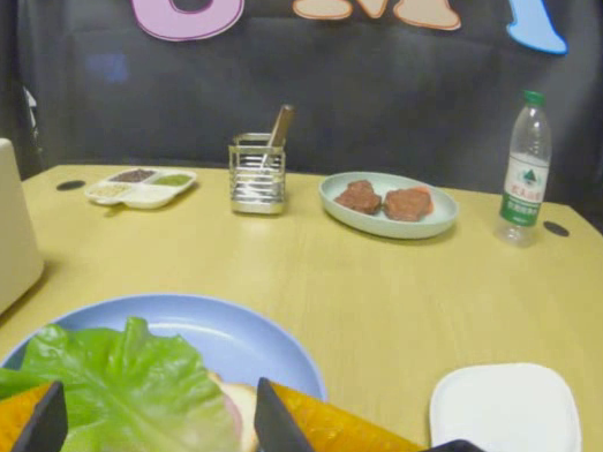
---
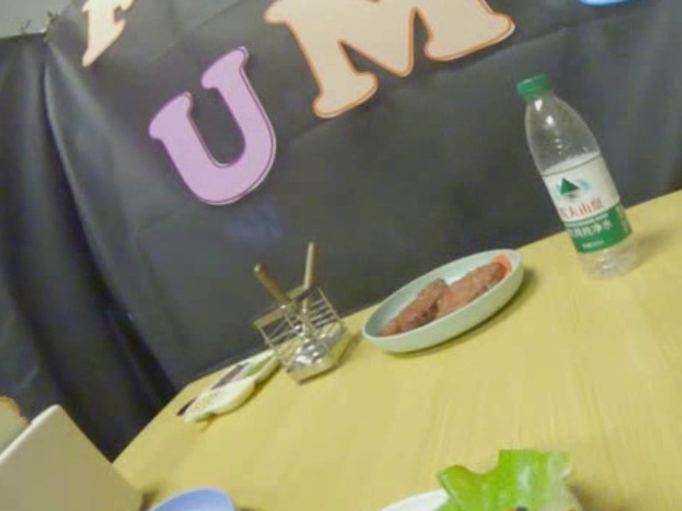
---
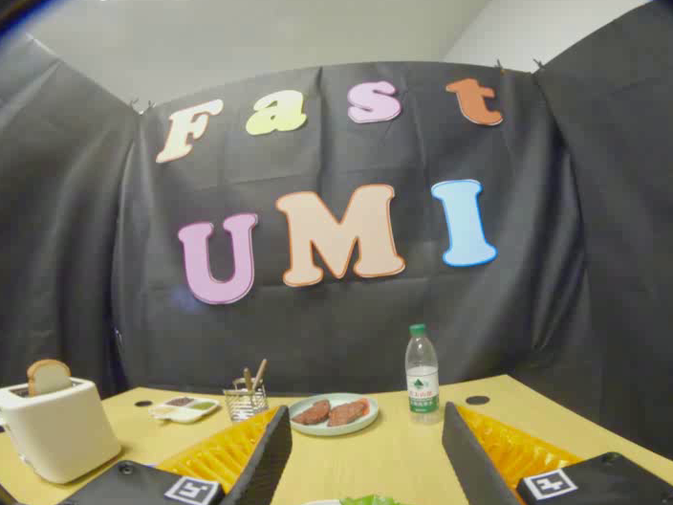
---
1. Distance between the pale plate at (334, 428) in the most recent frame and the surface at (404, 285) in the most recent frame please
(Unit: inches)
Approximately 21.5 inches.
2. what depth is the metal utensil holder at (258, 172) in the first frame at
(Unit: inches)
Around 20.8 inches.
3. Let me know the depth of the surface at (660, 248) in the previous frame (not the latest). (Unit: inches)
That's 16.6 inches.
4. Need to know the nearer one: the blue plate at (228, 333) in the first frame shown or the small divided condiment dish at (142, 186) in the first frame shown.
The blue plate is closer.
